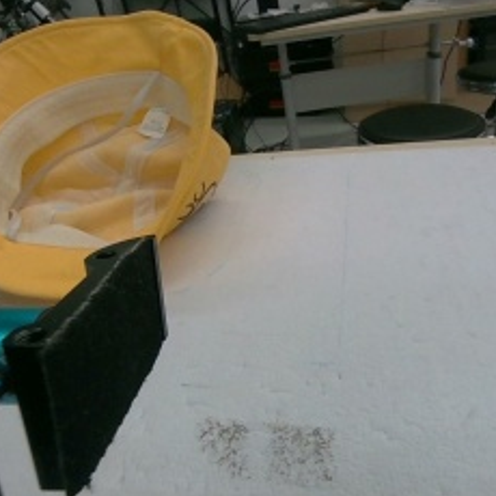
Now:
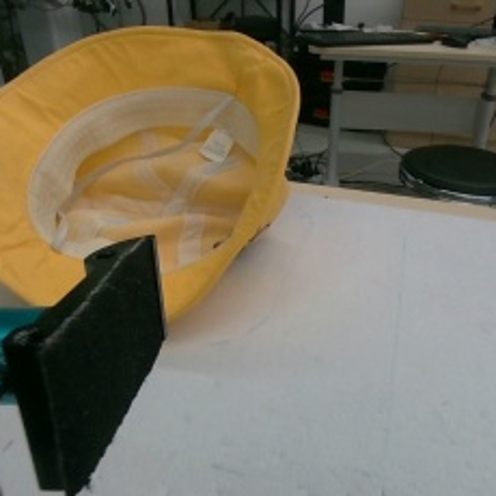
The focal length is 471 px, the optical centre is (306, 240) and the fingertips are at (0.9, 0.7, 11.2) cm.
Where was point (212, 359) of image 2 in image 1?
[175, 304]
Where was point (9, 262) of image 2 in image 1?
out of view
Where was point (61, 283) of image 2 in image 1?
[21, 266]
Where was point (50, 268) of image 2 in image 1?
[7, 254]
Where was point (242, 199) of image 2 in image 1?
[181, 162]
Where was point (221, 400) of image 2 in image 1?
[185, 334]
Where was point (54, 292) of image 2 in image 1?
[14, 274]
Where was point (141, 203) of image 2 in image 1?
[92, 192]
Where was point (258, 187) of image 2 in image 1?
[191, 143]
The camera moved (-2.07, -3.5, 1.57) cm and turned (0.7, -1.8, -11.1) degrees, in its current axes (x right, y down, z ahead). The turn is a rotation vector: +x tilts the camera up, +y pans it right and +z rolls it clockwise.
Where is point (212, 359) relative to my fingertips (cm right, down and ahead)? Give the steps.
In image 1: (175, 304)
Lens distortion: small
With the camera's turn undone = (175, 304) rotated by (-0.7, 1.8, 11.1) degrees = (180, 284)
Shift in y = 284 - 359 = -75 px
Pixels from centre = 284 - 240 = 44 px
Depth = (focal length * move down - pixels from centre * move ahead) / shift = (471 * (-3.5) - 44 * 1.57) / (-75) = (-1648.5 - 69.08) / (-75) = -1717.58 / (-75) = 22.9 cm
Right of the camera = (x - centre x) * depth / focal length = (212 - 306) * 22.9 / 471 = -4.6 cm
Down from the camera = (y - centre y) * depth / focal length = (359 - 240) * 22.9 / 471 = 5.8 cm
From the fingertips = (right, down, depth) - fingertips = (-4.6, 5.8, 22.9) - (0.9, 0.7, 11.2) = (-5.5, 5.1, 11.7) cm
Between the fingers? no
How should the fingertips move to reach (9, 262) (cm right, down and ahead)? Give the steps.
In image 1: out of view, so can't triangulate
Estimated depth ≈ 23.5 cm
Right of the camera = (x - centre x) * depth / focal length = (9 - 306) * 23.5 / 471 = -14.8 cm
Down from the camera = (y - centre y) * depth / focal length = (262 - 240) * 23.5 / 471 = 1.1 cm
From the fingertips = (right, down, depth) - fingertips = (-14.8, 1.1, 23.5) - (0.9, 0.7, 11.2) = (-15.7, 0.4, 12.3) cm
Between the fingers? no
